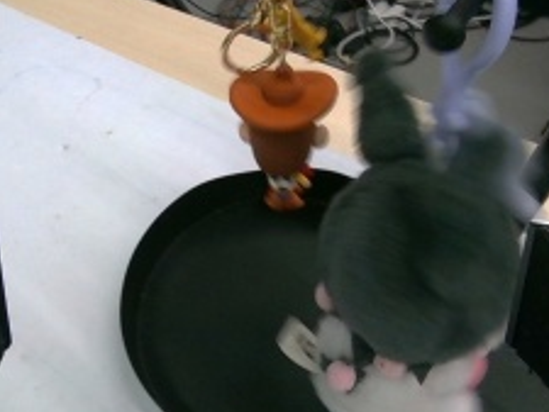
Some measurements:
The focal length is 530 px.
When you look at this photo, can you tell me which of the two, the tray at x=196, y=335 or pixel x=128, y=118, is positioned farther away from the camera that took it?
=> Pixel x=128, y=118 is farther.
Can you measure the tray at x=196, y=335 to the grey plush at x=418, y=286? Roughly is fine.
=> About 16 centimetres apart.
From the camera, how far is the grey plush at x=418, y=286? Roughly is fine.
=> It's about 14 centimetres away.
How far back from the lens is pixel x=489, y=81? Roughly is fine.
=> The depth is 129 centimetres.
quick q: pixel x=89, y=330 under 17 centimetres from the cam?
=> no
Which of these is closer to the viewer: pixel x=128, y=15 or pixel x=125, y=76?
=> Looks like pixel x=125, y=76.
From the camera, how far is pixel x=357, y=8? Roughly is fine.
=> 143 centimetres.
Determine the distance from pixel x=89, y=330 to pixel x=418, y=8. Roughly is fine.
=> They're about 136 centimetres apart.
